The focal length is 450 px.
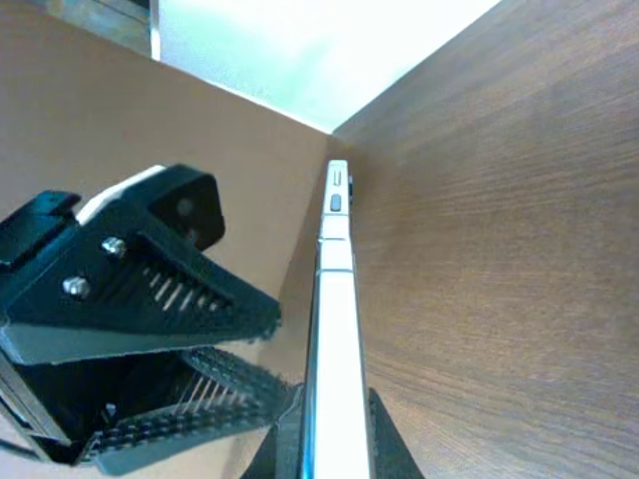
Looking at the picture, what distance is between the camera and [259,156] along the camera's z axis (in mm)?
899

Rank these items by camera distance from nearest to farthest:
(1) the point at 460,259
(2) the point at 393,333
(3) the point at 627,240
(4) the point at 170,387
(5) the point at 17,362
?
(5) the point at 17,362
(4) the point at 170,387
(3) the point at 627,240
(1) the point at 460,259
(2) the point at 393,333

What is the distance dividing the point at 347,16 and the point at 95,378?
53.2 centimetres

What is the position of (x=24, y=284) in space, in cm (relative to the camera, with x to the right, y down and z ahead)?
(-8.6, 1.3, 13.6)

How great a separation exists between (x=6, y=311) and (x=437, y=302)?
33.3cm

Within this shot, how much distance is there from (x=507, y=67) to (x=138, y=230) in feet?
1.267

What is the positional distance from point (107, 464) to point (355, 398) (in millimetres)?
153

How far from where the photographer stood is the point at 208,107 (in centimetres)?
87.4

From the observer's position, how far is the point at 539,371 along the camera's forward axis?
0.892 ft

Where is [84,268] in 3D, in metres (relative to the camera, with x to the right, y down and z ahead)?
(-0.074, 0.009, 0.146)

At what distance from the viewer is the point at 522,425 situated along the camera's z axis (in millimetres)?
270

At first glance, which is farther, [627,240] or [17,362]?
[627,240]

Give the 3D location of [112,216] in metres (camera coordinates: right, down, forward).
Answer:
(-0.072, -0.008, 0.162)

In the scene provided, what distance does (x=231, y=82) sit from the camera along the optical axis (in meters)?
0.854

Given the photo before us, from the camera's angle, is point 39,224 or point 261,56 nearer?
point 39,224

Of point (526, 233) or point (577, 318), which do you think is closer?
point (577, 318)

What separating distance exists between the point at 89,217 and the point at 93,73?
0.786 m

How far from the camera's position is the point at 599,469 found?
0.714 ft

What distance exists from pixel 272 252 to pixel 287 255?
31 mm

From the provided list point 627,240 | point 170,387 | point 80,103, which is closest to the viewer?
point 170,387

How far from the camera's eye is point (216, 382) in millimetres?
205

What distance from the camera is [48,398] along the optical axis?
16.2cm

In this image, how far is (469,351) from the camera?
0.337 metres
